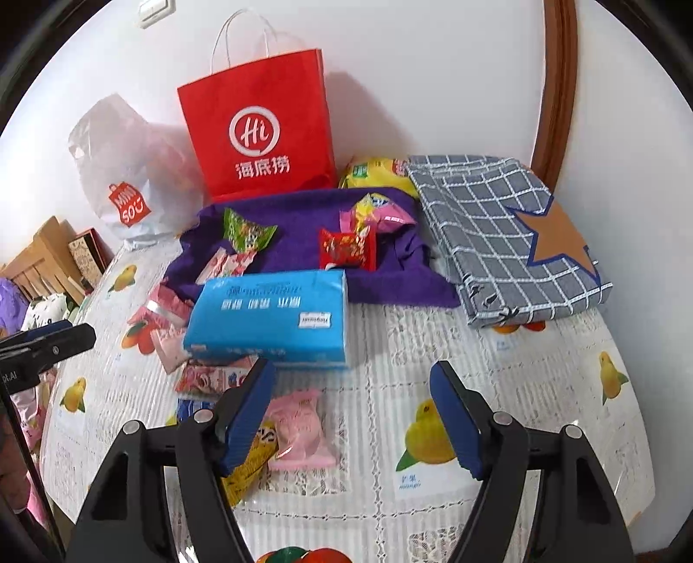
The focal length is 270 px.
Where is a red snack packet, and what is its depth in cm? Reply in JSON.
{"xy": [340, 249], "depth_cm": 31.0}
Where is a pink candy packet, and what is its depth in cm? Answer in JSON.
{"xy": [304, 448], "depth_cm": 18.2}
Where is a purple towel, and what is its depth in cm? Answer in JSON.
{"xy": [403, 278], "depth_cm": 27.6}
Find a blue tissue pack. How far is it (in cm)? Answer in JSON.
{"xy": [285, 317], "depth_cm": 22.0}
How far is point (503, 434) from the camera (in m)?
0.062
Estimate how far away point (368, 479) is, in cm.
17.8
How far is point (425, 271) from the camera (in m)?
0.276
